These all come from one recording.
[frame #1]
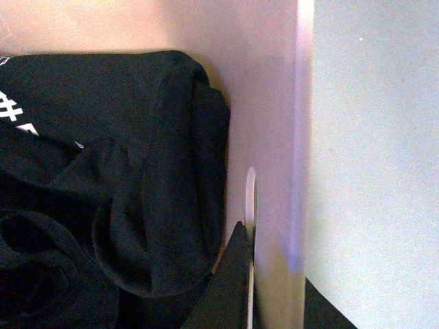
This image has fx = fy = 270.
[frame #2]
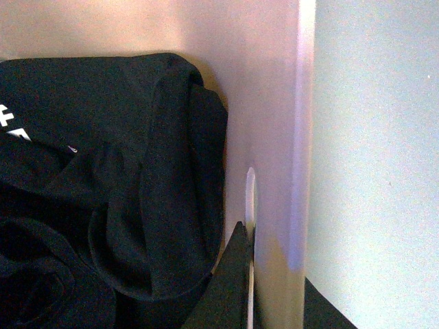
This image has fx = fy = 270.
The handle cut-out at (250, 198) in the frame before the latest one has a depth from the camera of 9.8 centimeters.
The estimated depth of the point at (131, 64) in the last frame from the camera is 18.5 centimeters.
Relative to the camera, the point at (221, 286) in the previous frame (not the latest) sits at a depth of 6.6 centimeters.
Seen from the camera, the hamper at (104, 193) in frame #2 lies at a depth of 21.8 centimeters.
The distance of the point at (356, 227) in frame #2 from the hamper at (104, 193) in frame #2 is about 27.6 centimeters.
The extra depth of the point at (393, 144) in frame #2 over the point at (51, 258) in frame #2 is 12.2 centimeters.
